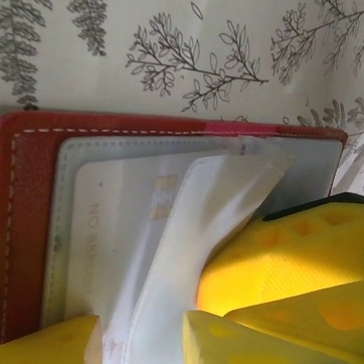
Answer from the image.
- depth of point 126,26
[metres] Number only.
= 0.083
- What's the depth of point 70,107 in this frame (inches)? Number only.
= 3.1
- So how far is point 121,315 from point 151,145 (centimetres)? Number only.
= 4.6
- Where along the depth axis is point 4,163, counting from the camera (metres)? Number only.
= 0.068
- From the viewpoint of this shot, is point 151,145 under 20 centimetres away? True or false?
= True
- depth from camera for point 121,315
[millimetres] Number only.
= 103
